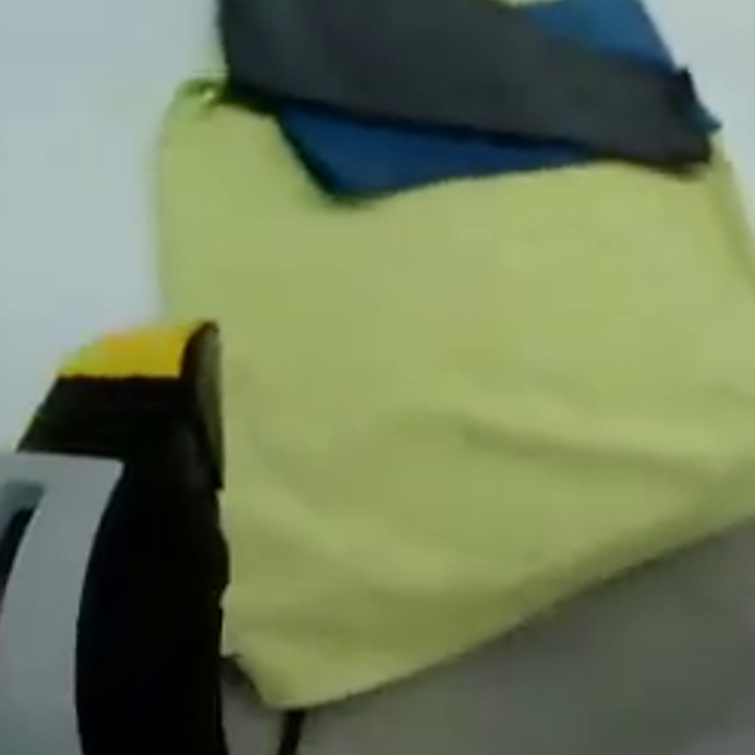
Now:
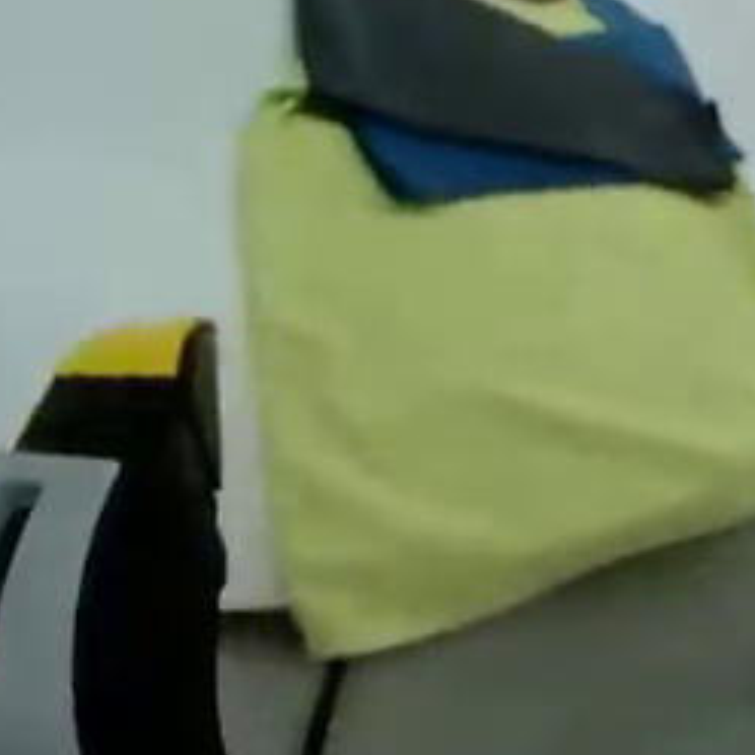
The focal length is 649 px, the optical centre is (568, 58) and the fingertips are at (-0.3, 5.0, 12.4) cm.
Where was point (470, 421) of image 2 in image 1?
[424, 443]
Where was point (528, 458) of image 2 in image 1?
[491, 480]
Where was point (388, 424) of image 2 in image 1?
[333, 452]
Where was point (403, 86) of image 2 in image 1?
[336, 69]
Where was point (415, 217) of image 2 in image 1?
[352, 213]
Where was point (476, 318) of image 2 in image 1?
[425, 324]
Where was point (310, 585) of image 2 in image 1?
[257, 634]
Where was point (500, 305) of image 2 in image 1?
[452, 309]
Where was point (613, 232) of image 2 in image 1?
[576, 218]
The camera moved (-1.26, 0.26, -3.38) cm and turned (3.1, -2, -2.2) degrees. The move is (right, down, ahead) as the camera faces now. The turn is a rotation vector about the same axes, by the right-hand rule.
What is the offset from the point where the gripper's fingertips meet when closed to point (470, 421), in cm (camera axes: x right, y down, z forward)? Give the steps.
Same point in image 1: (424, 443)
Lens distortion: too large to triangulate
Depth ≈ 22.9 cm
Right of the camera ≈ -3.9 cm
Down from the camera ≈ 14.6 cm
Offset = (right, down, depth) − fingertips = (-3.9, 14.6, 22.9) − (-0.3, 5.0, 12.4) = (-3.6, 9.6, 10.5) cm
Between the fingers? no
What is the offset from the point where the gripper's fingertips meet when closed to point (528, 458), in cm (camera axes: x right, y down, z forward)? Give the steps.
Same point in image 1: (491, 480)
Lens distortion: too large to triangulate
Depth ≈ 23.1 cm
Right of the camera ≈ -1.7 cm
Down from the camera ≈ 16.5 cm
Offset = (right, down, depth) − fingertips = (-1.7, 16.5, 23.1) − (-0.3, 5.0, 12.4) = (-1.4, 11.5, 10.7) cm
Between the fingers? no
